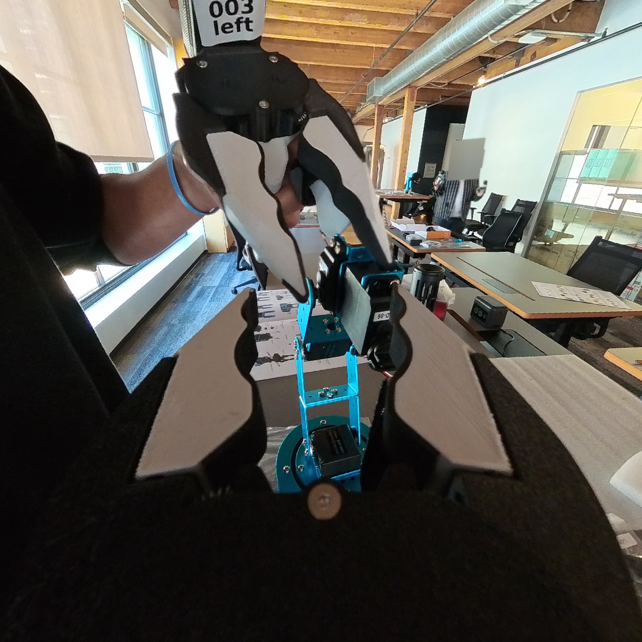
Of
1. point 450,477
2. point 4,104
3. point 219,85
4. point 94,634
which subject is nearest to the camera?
point 94,634

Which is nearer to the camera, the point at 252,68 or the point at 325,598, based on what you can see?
the point at 325,598

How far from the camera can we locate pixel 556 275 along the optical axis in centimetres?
203.7

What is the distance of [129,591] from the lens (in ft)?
0.14

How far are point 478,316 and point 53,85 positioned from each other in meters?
2.84

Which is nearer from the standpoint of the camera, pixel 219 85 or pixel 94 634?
pixel 94 634

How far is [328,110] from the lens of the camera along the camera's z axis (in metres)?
0.17

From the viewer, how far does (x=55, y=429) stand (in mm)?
227

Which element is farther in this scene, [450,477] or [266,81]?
[266,81]

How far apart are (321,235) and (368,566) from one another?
11.668 feet

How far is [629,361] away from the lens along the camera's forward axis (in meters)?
1.04

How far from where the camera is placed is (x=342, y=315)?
0.19 m

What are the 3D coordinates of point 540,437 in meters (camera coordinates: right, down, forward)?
(0.051, 0.026, 0.066)

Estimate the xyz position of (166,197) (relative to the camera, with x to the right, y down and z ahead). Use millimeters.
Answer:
(-153, -124, 291)

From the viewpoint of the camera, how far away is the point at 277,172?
0.633 feet

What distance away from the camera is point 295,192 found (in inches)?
8.07

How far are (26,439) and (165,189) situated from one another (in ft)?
0.76

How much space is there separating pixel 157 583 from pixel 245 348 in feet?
0.20

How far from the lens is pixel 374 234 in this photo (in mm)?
153

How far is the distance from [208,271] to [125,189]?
4220mm

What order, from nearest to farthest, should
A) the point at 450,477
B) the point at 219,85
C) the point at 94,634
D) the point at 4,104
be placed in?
1. the point at 94,634
2. the point at 450,477
3. the point at 219,85
4. the point at 4,104

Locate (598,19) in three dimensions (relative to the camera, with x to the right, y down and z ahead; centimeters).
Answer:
(359.2, -390.6, 357.2)

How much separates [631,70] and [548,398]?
534.0 cm
